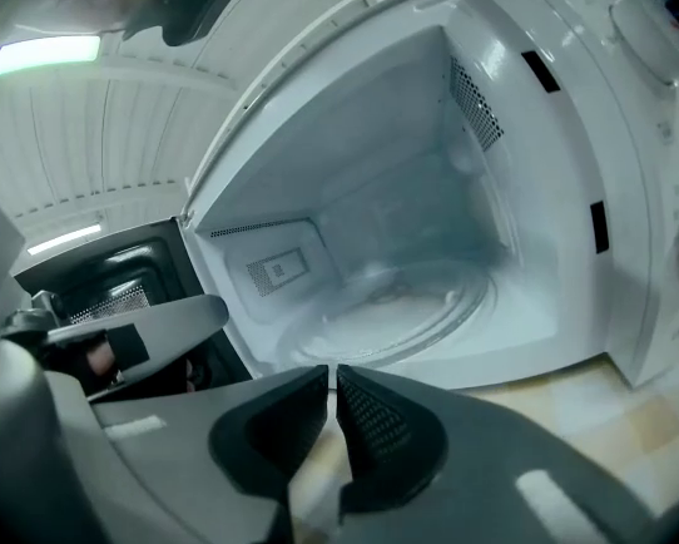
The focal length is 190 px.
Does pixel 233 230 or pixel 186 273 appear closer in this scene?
pixel 186 273

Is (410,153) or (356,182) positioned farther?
(356,182)

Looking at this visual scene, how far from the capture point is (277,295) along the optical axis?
0.932 feet

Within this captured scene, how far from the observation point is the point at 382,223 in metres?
0.338

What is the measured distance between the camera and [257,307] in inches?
9.59

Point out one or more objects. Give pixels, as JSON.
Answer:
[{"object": "beige checked cloth", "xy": [643, 421]}, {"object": "turntable plate", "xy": [410, 310]}, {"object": "white microwave", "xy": [657, 243]}]

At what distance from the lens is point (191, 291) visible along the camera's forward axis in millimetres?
182

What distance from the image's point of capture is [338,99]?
0.097 meters

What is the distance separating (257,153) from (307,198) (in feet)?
0.621

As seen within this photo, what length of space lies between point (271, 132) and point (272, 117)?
1.0 cm

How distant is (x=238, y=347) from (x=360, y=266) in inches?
10.60

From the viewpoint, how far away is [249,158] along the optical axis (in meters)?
0.120

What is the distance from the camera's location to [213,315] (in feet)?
0.316

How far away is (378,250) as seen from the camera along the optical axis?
1.181ft

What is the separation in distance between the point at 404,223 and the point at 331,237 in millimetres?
150

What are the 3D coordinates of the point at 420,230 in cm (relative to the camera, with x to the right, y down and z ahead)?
(14.2, -7.4, 31.3)

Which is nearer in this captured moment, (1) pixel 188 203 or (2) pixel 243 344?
(1) pixel 188 203

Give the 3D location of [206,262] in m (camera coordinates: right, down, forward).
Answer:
(-0.155, -0.011, 0.194)
